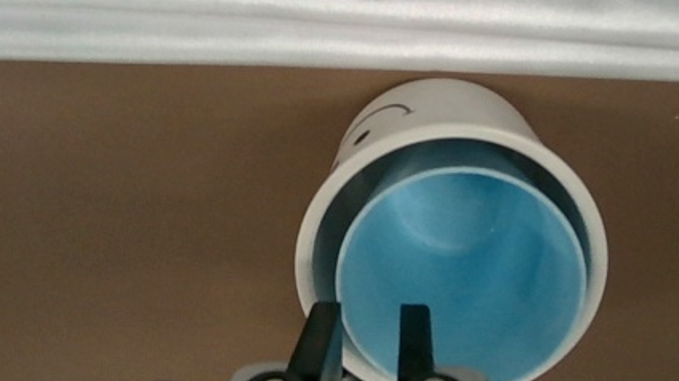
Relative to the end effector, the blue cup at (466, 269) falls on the right.
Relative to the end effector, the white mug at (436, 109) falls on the right.
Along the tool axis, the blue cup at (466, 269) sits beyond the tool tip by 8.3 centimetres.
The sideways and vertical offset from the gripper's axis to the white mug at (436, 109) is 1.9 centimetres right and 6.3 centimetres up.
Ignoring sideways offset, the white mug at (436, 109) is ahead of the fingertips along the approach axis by 4.3 centimetres.
